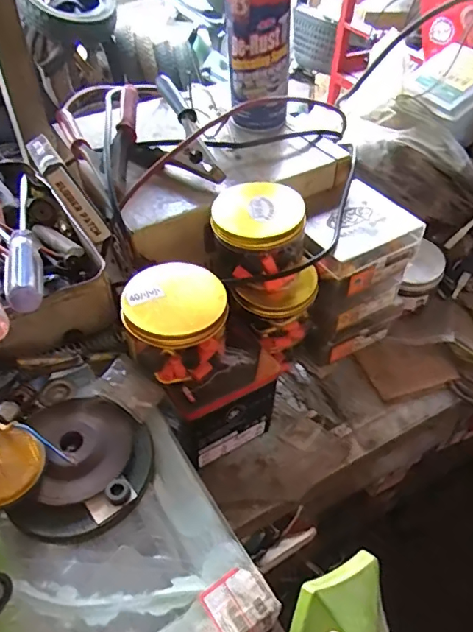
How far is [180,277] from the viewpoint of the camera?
413 millimetres

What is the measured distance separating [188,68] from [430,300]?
7.223 ft

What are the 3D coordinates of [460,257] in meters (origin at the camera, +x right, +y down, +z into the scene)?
(0.296, -0.077, 0.660)

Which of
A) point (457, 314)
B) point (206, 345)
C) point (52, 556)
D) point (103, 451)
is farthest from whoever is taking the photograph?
point (457, 314)

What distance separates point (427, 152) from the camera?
620mm

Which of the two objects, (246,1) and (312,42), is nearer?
(246,1)

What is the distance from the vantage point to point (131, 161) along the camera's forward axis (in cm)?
49.4

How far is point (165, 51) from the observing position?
233.1 centimetres

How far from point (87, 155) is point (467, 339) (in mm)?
448

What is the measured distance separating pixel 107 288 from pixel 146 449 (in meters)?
0.14

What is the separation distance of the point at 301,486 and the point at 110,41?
265.3 centimetres

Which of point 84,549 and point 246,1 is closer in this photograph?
point 84,549

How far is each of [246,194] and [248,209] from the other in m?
0.02

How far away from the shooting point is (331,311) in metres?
0.50

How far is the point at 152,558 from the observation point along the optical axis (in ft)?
1.04

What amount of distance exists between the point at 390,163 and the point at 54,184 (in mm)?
417

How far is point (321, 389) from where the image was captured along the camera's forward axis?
54.8cm

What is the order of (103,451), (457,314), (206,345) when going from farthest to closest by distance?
(457,314), (206,345), (103,451)

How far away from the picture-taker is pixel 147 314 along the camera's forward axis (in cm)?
38.1

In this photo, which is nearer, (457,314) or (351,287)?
(351,287)

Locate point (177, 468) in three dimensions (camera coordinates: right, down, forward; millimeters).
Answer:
(-43, 110, 364)

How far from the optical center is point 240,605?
30.2 cm

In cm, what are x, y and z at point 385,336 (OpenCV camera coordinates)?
(17.6, 2.4, 58.9)
